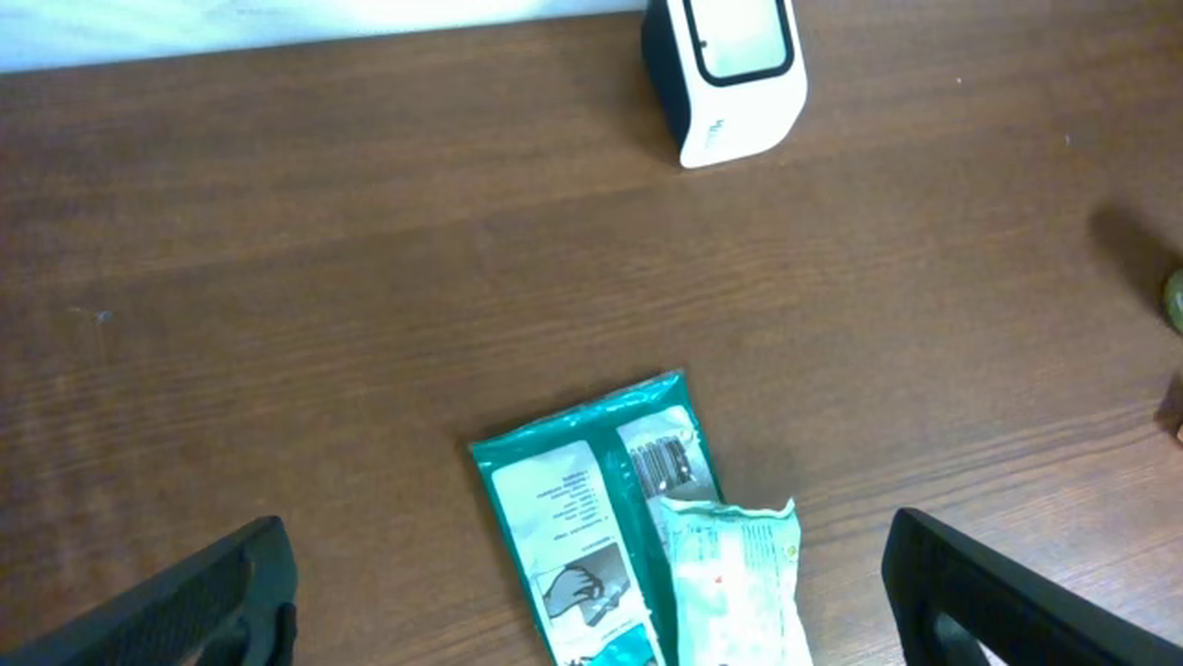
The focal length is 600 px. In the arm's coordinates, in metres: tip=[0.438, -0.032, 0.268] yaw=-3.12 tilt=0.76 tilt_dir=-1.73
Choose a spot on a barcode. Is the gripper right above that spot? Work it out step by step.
Barcode: at (658, 459)
Going straight down, the gripper lands at: (516, 521)
Offset right in the picture ≈ 0.085 m
Offset up in the picture ≈ 0.036 m
Picture right, in the arm's axes = (cos(yaw), sin(yaw)) = (cos(-3.12), sin(-3.12)) = (-1.000, -0.022)
Picture up, in the arm's axes = (-sin(yaw), cos(yaw)) = (0.022, -1.000)
Move = offset right × picture right + offset up × picture up = 0.085 × (-1.000, -0.022) + 0.036 × (0.022, -1.000) = (-0.084, -0.038) m
Target = tip + move = (0.438, -0.032) + (-0.084, -0.038) = (0.354, -0.070) m
Distance to move = √((-0.084)² + (-0.038)²) = 0.092 m
Lined up (within 0.02 m)? 0.092 ≥ 0.02, so no
